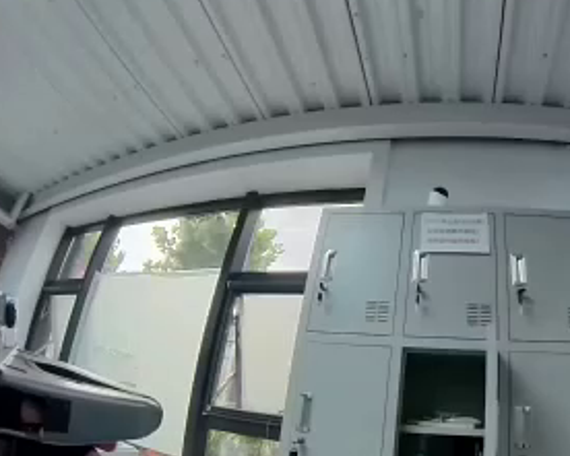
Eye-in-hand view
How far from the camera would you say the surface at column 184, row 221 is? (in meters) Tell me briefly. Roughly 2.54 metres from the viewpoint.
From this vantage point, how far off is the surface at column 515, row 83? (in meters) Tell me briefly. It's roughly 1.38 metres from the lens.
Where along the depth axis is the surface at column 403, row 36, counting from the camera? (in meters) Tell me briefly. Around 1.42 metres.
